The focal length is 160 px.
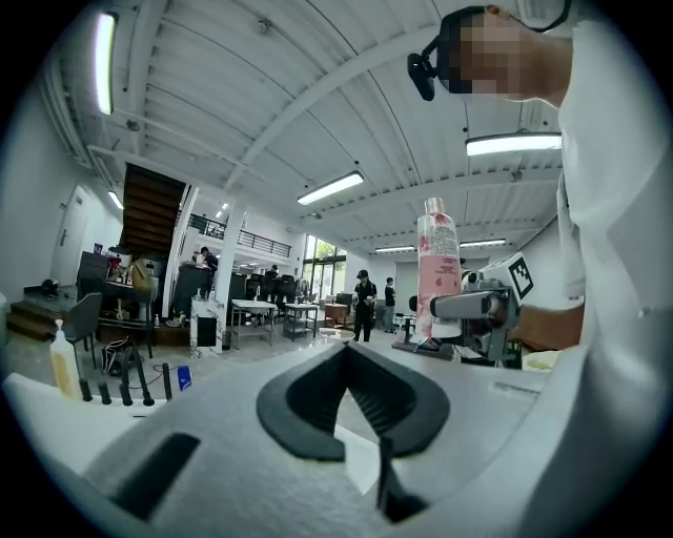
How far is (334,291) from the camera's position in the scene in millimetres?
5201

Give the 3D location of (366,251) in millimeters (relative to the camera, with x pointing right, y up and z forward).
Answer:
(914, 513, 5180)

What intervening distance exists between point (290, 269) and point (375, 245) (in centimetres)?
312.9

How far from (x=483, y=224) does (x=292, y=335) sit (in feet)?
16.662

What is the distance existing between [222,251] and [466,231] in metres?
5.194

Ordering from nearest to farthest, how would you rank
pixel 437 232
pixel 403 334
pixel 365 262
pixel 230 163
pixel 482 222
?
pixel 437 232
pixel 403 334
pixel 230 163
pixel 482 222
pixel 365 262

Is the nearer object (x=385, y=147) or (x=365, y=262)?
(x=385, y=147)

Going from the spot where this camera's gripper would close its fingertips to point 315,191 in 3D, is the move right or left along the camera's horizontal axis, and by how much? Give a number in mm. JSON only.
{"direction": "left", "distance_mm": 341}

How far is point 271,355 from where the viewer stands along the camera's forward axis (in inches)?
90.39

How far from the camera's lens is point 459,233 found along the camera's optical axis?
3.303 m

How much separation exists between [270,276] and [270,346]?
1.466 metres

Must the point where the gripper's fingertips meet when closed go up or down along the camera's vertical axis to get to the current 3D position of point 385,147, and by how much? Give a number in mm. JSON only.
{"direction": "up", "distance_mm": 1511}

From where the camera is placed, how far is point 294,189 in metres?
2.668

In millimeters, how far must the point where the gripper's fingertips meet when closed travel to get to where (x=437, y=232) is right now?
195

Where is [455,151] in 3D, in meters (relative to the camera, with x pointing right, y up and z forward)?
(1.434, 1.418, 1.425)

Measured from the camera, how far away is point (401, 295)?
526.1 cm

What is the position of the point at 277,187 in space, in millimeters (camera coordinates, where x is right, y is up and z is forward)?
(-1127, 1457, 2617)

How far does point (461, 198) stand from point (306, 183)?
272.7 centimetres

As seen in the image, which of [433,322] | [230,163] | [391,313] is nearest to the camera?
[433,322]

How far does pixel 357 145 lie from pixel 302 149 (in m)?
0.710

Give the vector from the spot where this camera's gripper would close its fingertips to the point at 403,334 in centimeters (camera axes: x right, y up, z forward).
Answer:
(54.2, -52.5, 113.2)

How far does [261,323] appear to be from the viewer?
3047 millimetres

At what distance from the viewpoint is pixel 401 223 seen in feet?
11.820

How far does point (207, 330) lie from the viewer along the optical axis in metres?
1.761

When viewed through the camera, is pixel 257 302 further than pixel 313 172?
Yes

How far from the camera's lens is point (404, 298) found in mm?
5185

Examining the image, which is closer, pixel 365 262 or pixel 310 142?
pixel 310 142
